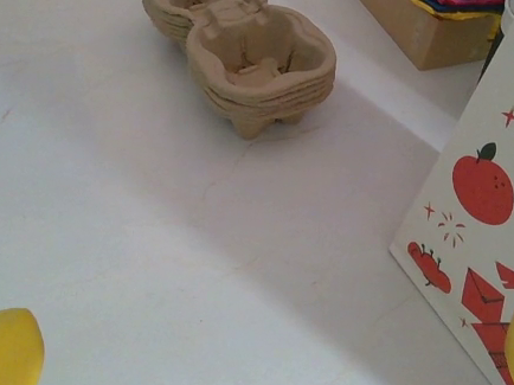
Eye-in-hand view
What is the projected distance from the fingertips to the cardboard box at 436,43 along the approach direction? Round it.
37 centimeters along the approach axis.

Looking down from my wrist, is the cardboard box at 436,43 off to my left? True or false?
False.

